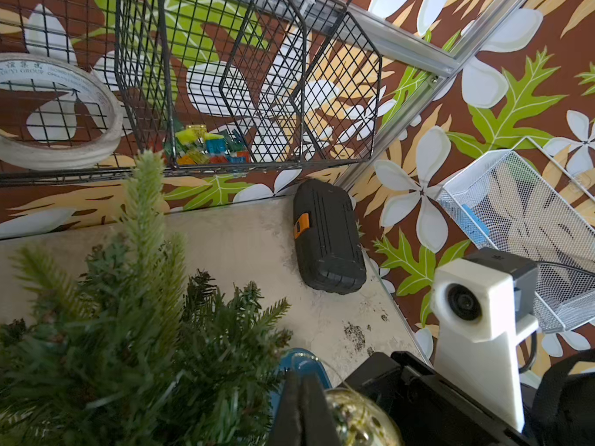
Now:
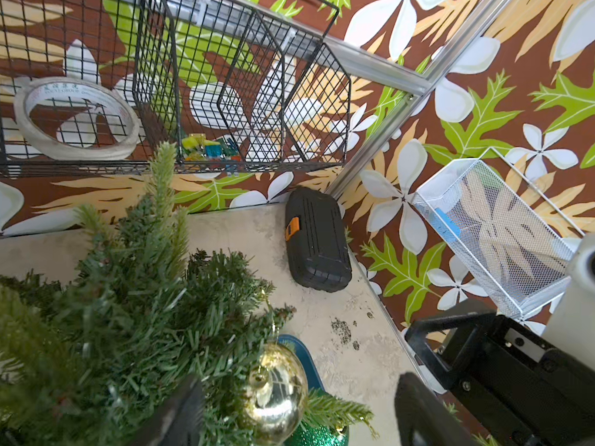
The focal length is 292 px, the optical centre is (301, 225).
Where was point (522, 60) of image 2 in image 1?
[569, 35]
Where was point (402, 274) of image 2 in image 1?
[418, 273]
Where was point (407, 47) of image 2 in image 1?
[437, 20]
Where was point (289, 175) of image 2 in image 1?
[299, 169]
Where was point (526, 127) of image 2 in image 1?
[571, 114]
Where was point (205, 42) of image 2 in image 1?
[204, 10]
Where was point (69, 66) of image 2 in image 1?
[30, 39]
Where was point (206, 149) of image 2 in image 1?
[207, 144]
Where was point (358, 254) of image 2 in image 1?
[369, 250]
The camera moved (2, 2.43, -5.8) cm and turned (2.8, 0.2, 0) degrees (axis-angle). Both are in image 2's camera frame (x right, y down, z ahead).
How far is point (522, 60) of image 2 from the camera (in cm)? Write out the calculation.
In image 1: (569, 35)
Lens distortion: small, but non-square pixels can throw off triangulation
Depth ≈ 53.9 cm
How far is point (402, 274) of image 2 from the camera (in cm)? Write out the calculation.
In image 1: (418, 273)
Lens distortion: small
Corrected for the turn = (418, 273) rotated by (-2.8, -0.2, 0) degrees = (418, 288)
Shift in x = 418 − 402 = 16 px
Pixels from centre = 418 − 301 = 117 px
Depth = (focal length × move right − pixels from centre × move ahead) ÷ shift = (292 × 2 − 117 × (-5.8)) ÷ 16 = (584 − (-678.6)) ÷ 16 = 1262.6 ÷ 16 = 78.9 cm
